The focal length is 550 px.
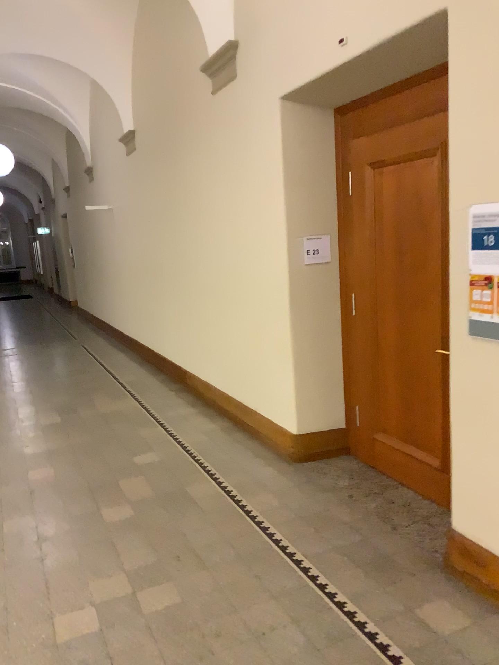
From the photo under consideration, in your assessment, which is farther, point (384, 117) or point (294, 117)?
point (294, 117)

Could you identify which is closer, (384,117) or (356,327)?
(384,117)

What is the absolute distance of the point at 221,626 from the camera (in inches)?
99.1

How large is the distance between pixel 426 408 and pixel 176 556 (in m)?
1.75

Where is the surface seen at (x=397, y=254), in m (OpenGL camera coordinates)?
(0.97, 0.46, -3.56)

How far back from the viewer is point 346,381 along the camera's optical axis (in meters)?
4.30

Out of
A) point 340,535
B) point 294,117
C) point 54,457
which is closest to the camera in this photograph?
point 340,535

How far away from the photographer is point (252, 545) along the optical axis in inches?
124

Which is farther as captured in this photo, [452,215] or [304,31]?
[304,31]

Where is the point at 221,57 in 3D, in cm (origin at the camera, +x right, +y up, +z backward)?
(-23, 225, -462)

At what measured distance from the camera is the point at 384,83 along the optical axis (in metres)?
3.36

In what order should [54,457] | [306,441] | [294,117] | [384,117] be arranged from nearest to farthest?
[384,117] < [294,117] < [306,441] < [54,457]

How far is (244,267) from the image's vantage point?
469 cm

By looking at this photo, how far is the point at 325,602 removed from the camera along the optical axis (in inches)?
103

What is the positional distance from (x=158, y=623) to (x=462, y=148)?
8.40 feet

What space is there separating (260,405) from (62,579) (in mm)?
2215

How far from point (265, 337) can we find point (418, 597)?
232 centimetres

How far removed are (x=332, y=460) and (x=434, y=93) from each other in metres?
2.67

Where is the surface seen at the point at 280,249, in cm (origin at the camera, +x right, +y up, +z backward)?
(24, 56, -407)

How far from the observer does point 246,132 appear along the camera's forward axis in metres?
4.34

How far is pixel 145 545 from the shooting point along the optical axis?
322cm

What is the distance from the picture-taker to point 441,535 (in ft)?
10.2

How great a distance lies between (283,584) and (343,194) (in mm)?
2643
